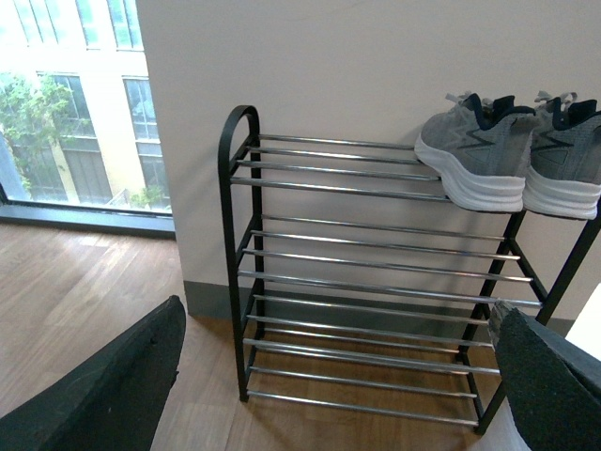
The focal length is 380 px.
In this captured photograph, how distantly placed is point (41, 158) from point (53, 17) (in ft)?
1.593

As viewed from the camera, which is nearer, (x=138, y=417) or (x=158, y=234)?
(x=138, y=417)

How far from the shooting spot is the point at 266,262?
2.670 feet

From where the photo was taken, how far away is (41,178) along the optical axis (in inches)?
52.16

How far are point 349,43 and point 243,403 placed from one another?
2.270ft

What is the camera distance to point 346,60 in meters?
0.568

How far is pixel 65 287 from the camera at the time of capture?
3.460 ft

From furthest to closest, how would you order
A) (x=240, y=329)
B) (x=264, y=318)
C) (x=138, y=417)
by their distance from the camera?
(x=264, y=318) → (x=240, y=329) → (x=138, y=417)

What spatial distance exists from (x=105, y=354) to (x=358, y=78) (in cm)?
58.1

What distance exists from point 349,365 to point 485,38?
0.670m

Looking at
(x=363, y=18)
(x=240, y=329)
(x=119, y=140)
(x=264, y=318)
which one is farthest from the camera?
(x=119, y=140)

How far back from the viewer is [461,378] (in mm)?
810

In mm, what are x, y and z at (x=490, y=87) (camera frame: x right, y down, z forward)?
(283, -211, 552)

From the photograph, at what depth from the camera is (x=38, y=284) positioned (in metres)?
1.067

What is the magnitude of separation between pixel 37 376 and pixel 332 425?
0.644m

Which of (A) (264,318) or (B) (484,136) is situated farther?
(A) (264,318)

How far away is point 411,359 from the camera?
2.786ft

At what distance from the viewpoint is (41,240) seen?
1263 mm

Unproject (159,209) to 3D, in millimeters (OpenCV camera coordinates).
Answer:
(-496, -74, 1315)

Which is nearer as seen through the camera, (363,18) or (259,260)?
(363,18)

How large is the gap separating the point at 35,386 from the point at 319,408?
1.971ft

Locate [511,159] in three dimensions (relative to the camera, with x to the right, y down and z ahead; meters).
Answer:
(0.227, -0.076, 0.400)

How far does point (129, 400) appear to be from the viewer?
2.98 inches
